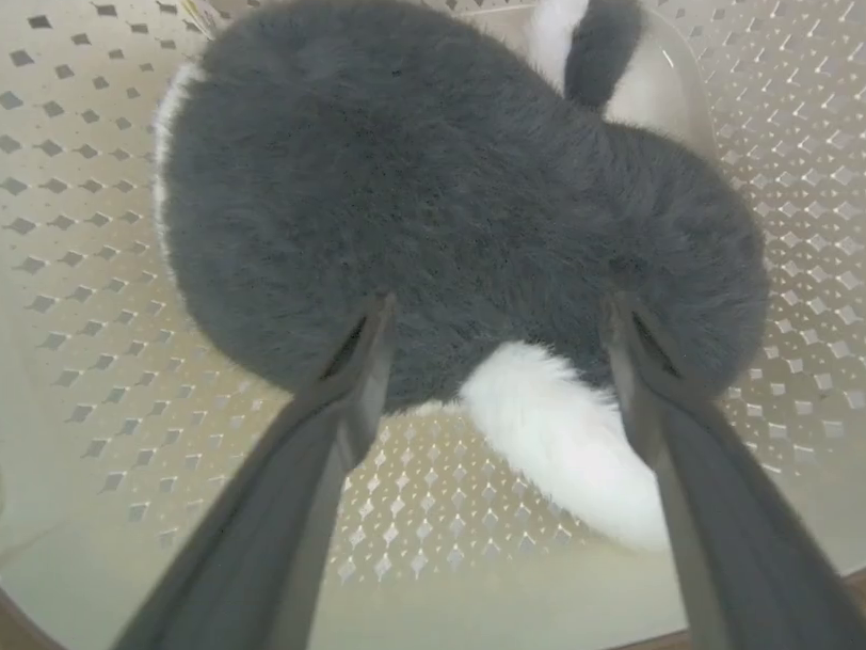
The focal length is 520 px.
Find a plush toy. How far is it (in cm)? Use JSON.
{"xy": [431, 192], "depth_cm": 15.3}
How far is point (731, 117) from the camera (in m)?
0.232
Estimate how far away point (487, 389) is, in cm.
16.8
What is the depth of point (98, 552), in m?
0.155
